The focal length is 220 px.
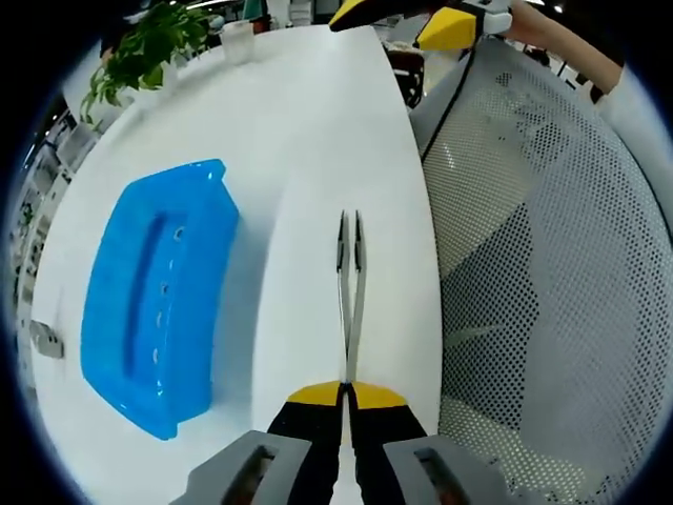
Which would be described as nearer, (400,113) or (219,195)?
(219,195)

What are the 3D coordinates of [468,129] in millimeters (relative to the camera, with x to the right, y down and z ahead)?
(115, -140, 159)

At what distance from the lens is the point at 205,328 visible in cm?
11.5

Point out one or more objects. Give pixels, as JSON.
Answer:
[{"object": "container", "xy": [158, 294]}]

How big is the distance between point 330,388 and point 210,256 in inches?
4.15

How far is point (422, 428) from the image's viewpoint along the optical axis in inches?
2.38

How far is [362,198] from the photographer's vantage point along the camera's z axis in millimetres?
166

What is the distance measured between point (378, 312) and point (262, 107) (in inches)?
11.50

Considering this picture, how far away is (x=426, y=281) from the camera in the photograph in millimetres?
146

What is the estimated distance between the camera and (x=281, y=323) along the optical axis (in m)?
0.13

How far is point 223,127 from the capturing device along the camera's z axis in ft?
0.67

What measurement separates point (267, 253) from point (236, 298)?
0.04m

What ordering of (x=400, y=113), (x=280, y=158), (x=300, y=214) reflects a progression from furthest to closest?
(x=400, y=113), (x=280, y=158), (x=300, y=214)

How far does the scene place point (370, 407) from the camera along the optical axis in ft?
0.26

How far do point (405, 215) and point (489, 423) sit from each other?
162 millimetres

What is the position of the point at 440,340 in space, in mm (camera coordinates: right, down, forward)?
(59, 43, 132)

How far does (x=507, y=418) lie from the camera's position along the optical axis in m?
0.09

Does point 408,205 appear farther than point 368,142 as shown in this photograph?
No
